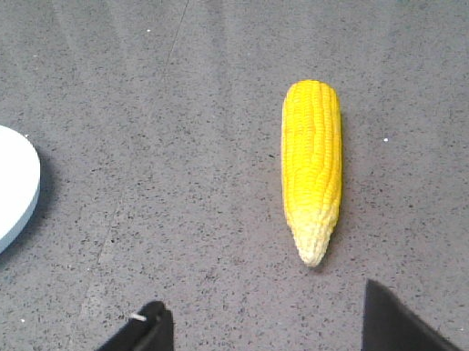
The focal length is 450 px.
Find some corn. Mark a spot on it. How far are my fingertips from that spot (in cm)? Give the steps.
Where the fingertips would meet: pixel (273, 330), depth ≈ 11.7 cm
Corn: pixel (310, 129), depth ≈ 35.0 cm
Ahead = object depth − fingertip depth = 35.0 − 11.7 = 23.3 cm
Right of the fingertips ≈ 3.5 cm
Down from the fingertips ≈ -9.3 cm
Straight-line distance = √(ahead² + right² + down²) = √(23.3² + 3.5² + (-9.3)²) = 25.3 cm
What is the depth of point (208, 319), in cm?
29.8
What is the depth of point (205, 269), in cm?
32.4
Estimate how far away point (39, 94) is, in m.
0.468
